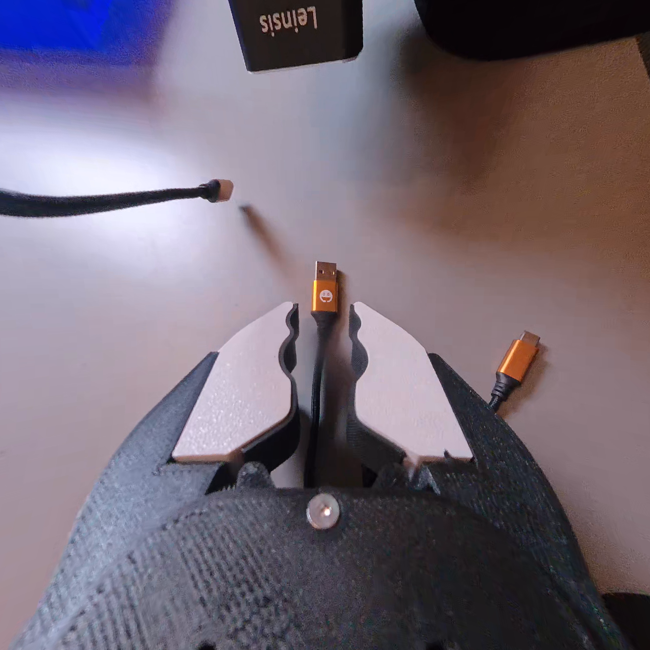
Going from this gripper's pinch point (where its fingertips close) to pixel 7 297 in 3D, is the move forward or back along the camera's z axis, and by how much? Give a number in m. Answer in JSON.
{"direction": "forward", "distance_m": 0.023}

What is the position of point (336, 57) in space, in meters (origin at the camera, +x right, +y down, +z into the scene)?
(0.004, -0.108, 0.110)

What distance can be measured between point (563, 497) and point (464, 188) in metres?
0.17

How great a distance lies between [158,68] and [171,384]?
0.766 feet

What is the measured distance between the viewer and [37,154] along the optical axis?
19.1 cm

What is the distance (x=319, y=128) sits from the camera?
0.605 ft

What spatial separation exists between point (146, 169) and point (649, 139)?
32.3 cm

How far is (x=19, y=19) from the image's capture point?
0.628ft

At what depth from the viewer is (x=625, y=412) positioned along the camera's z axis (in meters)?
0.14

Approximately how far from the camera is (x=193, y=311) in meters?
0.16

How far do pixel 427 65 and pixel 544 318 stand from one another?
0.623ft

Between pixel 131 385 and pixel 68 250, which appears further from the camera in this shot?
pixel 68 250

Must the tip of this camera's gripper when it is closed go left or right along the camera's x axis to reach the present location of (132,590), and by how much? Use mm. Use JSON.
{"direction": "left", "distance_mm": 28}

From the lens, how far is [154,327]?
15.9 cm

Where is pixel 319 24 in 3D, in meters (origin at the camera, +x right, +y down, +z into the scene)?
(-0.002, -0.115, 0.104)

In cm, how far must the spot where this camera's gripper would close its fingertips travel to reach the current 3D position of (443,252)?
8.0

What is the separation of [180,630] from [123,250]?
0.633 ft

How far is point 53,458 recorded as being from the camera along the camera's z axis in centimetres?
14.6

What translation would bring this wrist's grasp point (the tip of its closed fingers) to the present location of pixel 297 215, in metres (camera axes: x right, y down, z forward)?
(-0.017, -0.060, 0.027)

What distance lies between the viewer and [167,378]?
153 millimetres

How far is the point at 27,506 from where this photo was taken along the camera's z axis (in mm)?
141

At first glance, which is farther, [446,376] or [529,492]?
[446,376]

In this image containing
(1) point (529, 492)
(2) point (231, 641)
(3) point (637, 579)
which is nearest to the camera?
(2) point (231, 641)

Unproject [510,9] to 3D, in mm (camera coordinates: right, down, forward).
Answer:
(118, -202, 174)

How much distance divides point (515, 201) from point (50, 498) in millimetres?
307

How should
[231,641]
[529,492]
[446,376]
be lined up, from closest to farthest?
[231,641], [529,492], [446,376]

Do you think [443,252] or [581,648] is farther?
[443,252]
